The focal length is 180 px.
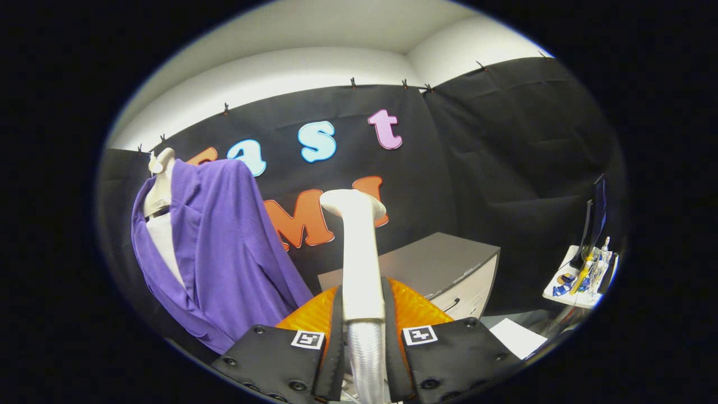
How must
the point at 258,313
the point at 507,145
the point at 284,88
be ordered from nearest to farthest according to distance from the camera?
the point at 258,313
the point at 507,145
the point at 284,88

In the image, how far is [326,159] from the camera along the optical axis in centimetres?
100.1

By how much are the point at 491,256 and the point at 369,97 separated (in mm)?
1293

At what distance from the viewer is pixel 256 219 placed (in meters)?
0.291

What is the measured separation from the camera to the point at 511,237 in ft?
2.998

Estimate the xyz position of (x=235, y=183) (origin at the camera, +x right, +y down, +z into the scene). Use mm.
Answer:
(-236, -56, 276)

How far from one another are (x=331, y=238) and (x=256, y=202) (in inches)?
29.15

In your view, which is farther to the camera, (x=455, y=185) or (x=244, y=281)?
(x=455, y=185)

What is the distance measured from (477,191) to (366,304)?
1279 mm

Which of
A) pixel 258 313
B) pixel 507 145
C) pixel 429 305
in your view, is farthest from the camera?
pixel 507 145

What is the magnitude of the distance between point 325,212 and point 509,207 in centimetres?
115.0

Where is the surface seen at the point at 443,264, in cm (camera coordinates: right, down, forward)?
(25.1, 19.6, 51.7)

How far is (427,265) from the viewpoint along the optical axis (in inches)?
21.33

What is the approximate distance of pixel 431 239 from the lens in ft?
2.444

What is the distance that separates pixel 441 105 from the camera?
1128mm

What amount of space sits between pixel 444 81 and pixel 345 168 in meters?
1.312

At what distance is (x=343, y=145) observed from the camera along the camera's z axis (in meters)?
1.031

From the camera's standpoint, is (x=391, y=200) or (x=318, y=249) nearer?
(x=318, y=249)

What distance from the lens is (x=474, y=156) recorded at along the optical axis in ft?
3.419

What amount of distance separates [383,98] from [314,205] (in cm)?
100.6

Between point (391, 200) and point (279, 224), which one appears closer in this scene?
point (279, 224)

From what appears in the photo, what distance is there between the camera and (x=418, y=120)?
3.918 feet

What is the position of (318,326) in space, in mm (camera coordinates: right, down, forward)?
(-24, 71, 76)
